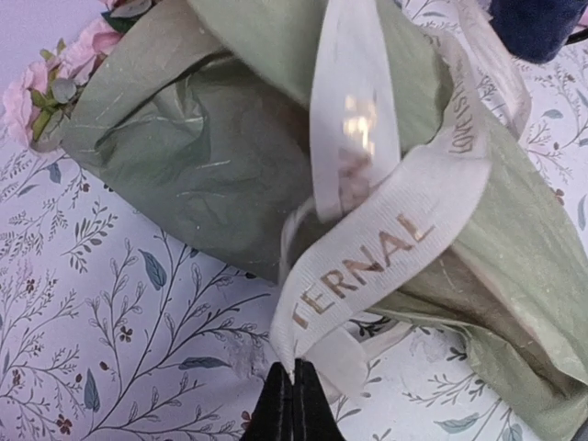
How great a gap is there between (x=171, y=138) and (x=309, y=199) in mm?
102

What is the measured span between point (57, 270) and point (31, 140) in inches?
4.40

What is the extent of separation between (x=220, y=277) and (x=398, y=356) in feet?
0.384

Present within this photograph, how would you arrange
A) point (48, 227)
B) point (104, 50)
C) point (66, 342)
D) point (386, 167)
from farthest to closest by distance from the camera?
point (48, 227), point (66, 342), point (104, 50), point (386, 167)

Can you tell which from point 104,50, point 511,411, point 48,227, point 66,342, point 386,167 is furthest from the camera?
point 48,227

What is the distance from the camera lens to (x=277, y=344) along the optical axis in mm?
92

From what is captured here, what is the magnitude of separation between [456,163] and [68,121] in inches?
9.04

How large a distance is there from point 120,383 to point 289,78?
0.701 feet

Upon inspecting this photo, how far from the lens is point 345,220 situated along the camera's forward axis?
86mm

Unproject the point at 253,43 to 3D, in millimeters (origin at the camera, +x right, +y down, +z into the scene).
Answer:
(-13, -61, 98)

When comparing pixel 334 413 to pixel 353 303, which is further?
pixel 334 413

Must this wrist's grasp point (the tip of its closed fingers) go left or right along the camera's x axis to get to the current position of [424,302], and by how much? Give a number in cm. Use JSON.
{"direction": "right", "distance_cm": 6.2}

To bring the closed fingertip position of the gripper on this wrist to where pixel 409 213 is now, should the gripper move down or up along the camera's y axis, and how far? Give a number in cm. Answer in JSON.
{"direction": "up", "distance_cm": 5.3}

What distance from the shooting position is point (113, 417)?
16.5cm

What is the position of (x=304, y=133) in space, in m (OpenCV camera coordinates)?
(0.006, -0.037, 0.139)

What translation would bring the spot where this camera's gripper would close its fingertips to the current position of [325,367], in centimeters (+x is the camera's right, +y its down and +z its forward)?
(1.7, 2.4, 5.0)

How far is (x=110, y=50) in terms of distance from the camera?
6.35 inches

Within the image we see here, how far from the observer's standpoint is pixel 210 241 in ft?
0.555

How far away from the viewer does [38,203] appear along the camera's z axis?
24.3 cm

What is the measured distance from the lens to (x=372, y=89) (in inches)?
3.39

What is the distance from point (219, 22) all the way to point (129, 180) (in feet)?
0.470

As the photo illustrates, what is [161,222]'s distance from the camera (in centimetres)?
18.7

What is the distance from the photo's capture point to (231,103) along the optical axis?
15.1 cm

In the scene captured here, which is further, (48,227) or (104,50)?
(48,227)

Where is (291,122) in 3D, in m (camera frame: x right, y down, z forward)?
(0.000, -0.043, 0.141)

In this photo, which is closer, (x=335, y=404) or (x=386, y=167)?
(x=386, y=167)

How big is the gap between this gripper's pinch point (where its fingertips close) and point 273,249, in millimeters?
69
